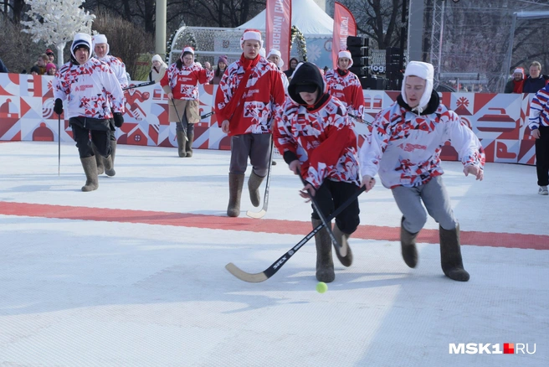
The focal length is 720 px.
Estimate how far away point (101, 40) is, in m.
10.738
